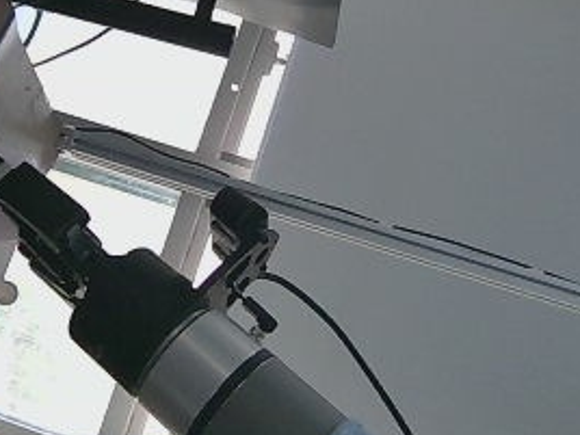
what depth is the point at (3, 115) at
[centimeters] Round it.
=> 117cm
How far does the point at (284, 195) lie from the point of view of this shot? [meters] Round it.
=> 1.42m
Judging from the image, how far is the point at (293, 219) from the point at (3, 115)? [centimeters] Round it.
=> 44cm
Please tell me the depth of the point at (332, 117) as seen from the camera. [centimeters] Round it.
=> 271cm
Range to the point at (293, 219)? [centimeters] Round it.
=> 142cm
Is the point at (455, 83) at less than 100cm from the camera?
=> no
